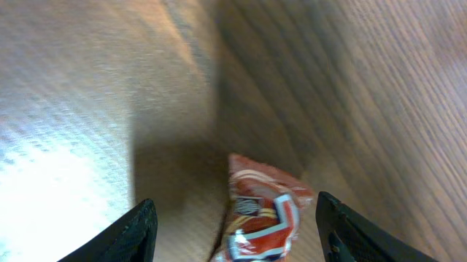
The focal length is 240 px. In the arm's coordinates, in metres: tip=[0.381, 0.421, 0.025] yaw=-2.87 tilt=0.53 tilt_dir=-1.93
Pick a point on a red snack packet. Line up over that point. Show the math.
Red snack packet: at (264, 211)
Where the gripper would land: (212, 196)
Gap right in the image ≈ 0.016 m
Gap up in the image ≈ 0.000 m
Image right, in the arm's axes = (cos(yaw), sin(yaw)) = (cos(-2.87), sin(-2.87)) = (-0.963, -0.268)
Image up, in the arm's axes = (-sin(yaw), cos(yaw)) = (0.268, -0.963)
Move = gap right × image right + gap up × image up = 0.016 × (-0.963, -0.268) + 0.000 × (0.268, -0.963) = (-0.015, -0.004) m
New position = tip + move = (0.381, 0.421) + (-0.015, -0.004) = (0.366, 0.417) m
Length of the move = √((-0.015)² + (-0.004)²) = 0.016 m
Lined up already (within 0.02 m)? 0.016 < 0.02, so yes
